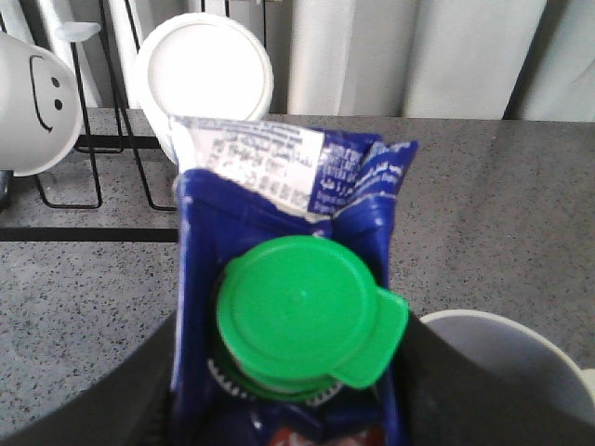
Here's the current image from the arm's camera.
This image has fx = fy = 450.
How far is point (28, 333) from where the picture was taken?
I'd estimate 290 mm.
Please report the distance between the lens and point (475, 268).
Approximately 347 mm.
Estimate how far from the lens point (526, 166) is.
The camera is 451 mm from point (526, 166).
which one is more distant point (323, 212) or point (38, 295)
Point (38, 295) lies farther out.
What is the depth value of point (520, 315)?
The depth is 315 mm.
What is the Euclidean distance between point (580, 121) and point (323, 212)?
Approximately 541 mm.
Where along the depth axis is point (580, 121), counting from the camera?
Around 522 mm.
